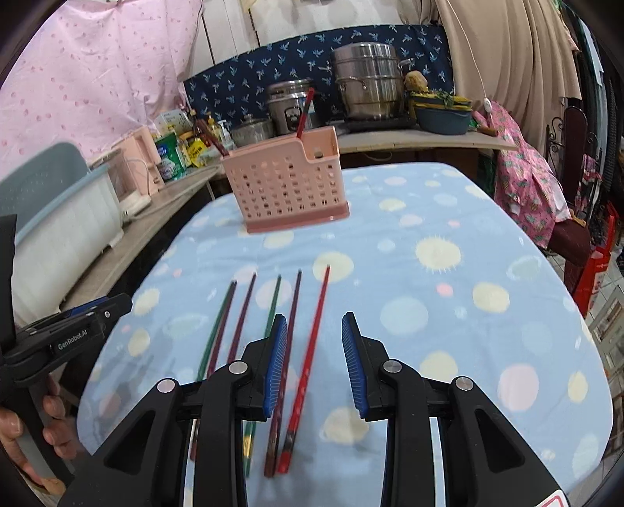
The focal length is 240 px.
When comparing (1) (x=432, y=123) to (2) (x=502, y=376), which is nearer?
(2) (x=502, y=376)

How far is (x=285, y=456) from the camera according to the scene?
144 millimetres

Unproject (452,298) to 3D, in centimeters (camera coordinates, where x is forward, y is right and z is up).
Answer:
(22.6, 14.9, -3.9)

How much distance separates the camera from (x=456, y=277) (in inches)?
9.66

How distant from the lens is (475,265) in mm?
250

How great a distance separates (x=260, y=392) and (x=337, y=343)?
0.164 m

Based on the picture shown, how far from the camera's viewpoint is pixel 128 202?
540 mm

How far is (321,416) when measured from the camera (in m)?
0.170

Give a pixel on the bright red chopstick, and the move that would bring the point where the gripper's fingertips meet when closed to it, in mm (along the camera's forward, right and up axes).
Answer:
(310,359), offset (86, -4, -55)

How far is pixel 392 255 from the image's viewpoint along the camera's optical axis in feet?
0.985

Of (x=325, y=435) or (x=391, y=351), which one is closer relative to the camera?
(x=325, y=435)

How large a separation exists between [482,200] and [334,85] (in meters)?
1.026

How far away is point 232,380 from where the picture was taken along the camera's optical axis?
0.068 metres

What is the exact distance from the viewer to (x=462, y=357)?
174 mm

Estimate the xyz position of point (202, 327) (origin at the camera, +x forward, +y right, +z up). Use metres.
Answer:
(0.274, -0.140, -0.082)

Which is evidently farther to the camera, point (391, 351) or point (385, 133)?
point (385, 133)

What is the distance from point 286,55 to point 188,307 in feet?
4.058

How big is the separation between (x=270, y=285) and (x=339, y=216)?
0.172 meters
